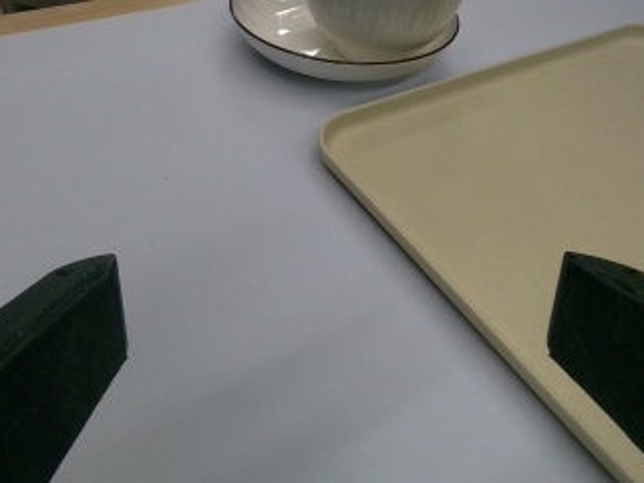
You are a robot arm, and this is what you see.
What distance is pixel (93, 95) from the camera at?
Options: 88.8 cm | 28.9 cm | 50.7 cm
28.9 cm
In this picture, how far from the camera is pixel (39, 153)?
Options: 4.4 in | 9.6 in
9.6 in
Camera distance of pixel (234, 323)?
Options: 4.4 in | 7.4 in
7.4 in
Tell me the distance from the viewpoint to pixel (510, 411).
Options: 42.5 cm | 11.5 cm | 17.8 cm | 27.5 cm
17.8 cm
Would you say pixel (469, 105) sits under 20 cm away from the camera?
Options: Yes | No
No
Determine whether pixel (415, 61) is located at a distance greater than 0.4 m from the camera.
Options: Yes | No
No
